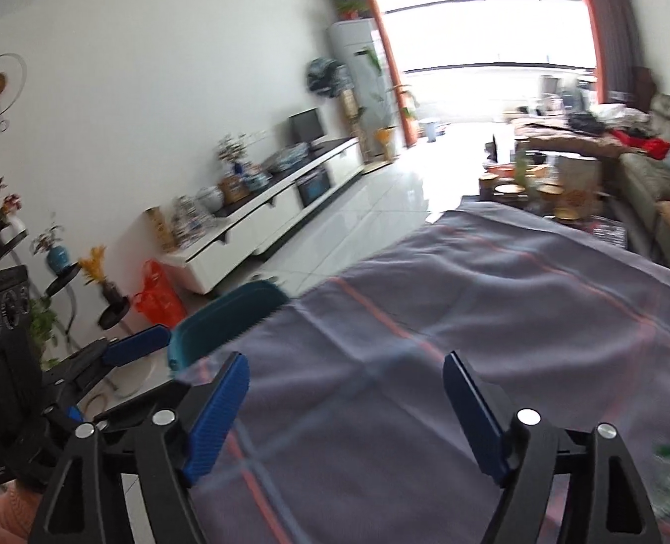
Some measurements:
<question>Compute the depth of pixel (574,232) in camera coordinates. I need it in cm.</question>
<answer>26.8 cm</answer>
<question>Tell me if pixel (353,123) is beyond 700 cm from the camera. Answer yes or no.</question>
<answer>no</answer>
<question>camera-to-pixel (535,351) minus camera-to-pixel (243,382) in cm?</question>
<answer>7.8 cm</answer>
<question>Find the distance between pixel (286,371) and the camera. I need it in cm.</question>
<answer>23.6 cm</answer>
<question>checking depth order, pixel (309,307) or pixel (94,185) nearer the camera?</question>
<answer>pixel (309,307)</answer>
